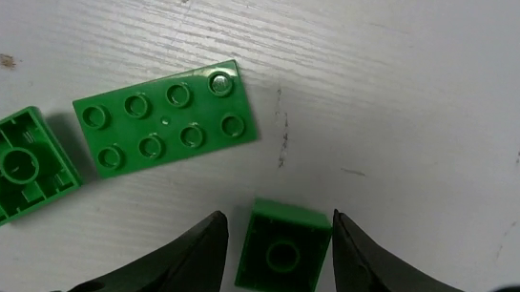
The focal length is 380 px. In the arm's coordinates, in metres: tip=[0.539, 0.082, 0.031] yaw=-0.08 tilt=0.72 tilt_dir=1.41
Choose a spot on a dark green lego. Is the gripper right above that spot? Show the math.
Dark green lego: at (289, 236)
Going straight down, the gripper lands at: (279, 220)
Offset right in the picture ~ 0.004 m
Offset up in the picture ~ -0.005 m
Picture right, in the arm's axes = (cos(yaw), sin(yaw)) = (cos(-0.08), sin(-0.08)) = (0.997, -0.080)
Picture up, in the arm's axes = (-sin(yaw), cos(yaw)) = (0.080, 0.997)
Move = offset right * picture right + offset up * picture up = 0.004 * (0.997, -0.080) + (-0.005) * (0.080, 0.997) = (0.004, -0.005) m
Goal = tip + move = (0.539, 0.082) + (0.004, -0.005) = (0.543, 0.077) m
Distance to move = sqrt(0.004**2 + (-0.005)**2) = 0.006 m
Lined up (within 0.02 m)? 0.006 < 0.02, so yes
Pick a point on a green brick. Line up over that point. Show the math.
Green brick: at (32, 173)
Going straight down, the gripper lands at: (279, 220)
Offset right in the picture ~ -0.089 m
Offset up in the picture ~ 0.021 m
Picture right, in the arm's axes = (cos(yaw), sin(yaw)) = (cos(-0.08), sin(-0.08)) = (0.997, -0.080)
Picture up, in the arm's axes = (-sin(yaw), cos(yaw)) = (0.080, 0.997)
Move = offset right * picture right + offset up * picture up = -0.089 * (0.997, -0.080) + 0.021 * (0.080, 0.997) = (-0.087, 0.028) m
Goal = tip + move = (0.539, 0.082) + (-0.087, 0.028) = (0.452, 0.110) m
Distance to move = sqrt((-0.087)**2 + 0.028**2) = 0.091 m
Already lined up (within 0.02 m)? 0.091 >= 0.02, so no
